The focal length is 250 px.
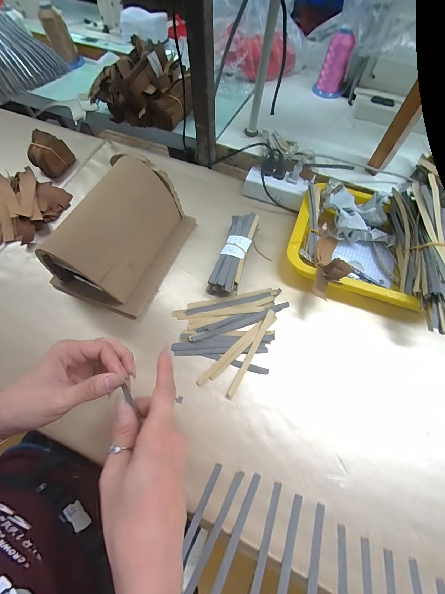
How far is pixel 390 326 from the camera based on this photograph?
377 millimetres

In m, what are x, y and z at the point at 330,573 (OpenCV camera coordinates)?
(0.112, 0.287, 0.260)

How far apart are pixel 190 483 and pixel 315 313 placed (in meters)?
0.280

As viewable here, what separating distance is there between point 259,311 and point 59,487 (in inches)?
13.28

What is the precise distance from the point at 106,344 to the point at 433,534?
1.342 ft

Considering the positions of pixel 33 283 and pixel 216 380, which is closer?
pixel 216 380

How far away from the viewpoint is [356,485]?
0.949ft

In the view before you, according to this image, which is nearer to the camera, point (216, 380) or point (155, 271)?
point (216, 380)

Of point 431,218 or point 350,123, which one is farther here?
point 350,123

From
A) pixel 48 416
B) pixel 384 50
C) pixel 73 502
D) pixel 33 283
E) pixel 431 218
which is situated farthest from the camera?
pixel 384 50

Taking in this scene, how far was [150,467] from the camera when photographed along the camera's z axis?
18.1 centimetres

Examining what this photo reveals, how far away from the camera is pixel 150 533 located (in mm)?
166

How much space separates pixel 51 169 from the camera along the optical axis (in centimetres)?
50.3

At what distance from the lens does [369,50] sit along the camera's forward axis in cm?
49.1

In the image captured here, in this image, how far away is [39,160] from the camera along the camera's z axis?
1.615ft

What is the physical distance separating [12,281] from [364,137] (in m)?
0.713

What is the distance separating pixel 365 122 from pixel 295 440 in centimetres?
61.9

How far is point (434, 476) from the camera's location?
29.7 cm

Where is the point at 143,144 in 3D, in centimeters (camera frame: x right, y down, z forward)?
(-17.7, -33.9, 56.0)

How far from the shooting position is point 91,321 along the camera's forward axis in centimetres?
38.2

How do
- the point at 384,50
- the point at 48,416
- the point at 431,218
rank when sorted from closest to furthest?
the point at 48,416
the point at 431,218
the point at 384,50

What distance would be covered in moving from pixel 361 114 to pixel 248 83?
0.256m

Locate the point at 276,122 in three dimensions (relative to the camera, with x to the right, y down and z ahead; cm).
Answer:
(11.2, -36.2, 52.1)
